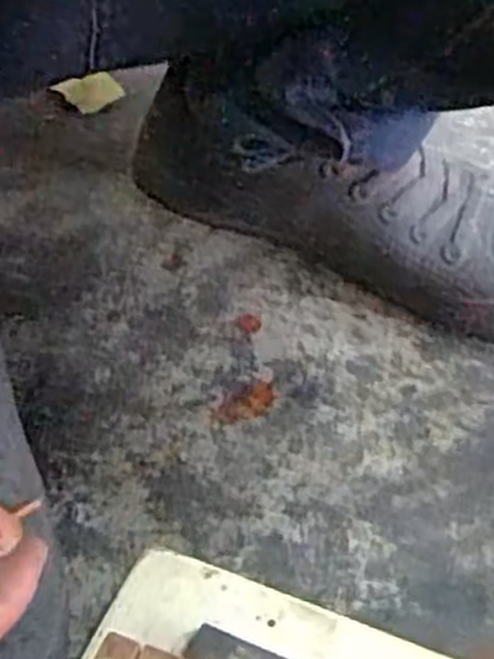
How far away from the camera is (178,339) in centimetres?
45.4

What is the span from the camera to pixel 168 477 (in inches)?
15.59

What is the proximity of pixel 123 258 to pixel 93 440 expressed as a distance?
0.393 ft

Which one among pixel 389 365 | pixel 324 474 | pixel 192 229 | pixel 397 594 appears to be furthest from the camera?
pixel 192 229

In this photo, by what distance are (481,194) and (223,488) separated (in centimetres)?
20.5

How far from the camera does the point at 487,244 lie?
453mm

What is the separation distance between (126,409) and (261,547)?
93 millimetres

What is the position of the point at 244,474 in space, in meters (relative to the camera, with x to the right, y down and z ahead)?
(-0.001, 0.064, 0.400)

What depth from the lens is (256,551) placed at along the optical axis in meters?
0.373

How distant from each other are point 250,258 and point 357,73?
0.475 ft

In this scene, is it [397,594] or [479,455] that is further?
[479,455]

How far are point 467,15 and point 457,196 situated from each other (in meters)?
0.148

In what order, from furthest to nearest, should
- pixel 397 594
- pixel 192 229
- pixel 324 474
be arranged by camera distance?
pixel 192 229
pixel 324 474
pixel 397 594

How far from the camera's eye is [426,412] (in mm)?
431

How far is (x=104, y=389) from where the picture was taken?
429mm

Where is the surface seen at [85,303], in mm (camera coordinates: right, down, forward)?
(-81, -12, 466)

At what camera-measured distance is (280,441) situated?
41.3cm

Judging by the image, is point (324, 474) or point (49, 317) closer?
point (324, 474)

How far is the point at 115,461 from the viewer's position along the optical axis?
0.401 meters

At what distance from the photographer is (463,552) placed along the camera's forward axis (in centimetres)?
37.9

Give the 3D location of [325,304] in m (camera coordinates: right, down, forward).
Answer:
(0.040, -0.012, 0.475)

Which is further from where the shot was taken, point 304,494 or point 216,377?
point 216,377

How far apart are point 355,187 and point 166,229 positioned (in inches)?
4.45
